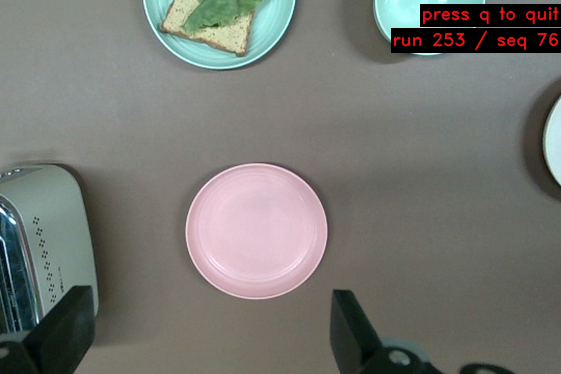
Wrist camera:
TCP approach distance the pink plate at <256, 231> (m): 0.41
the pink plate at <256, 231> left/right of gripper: right
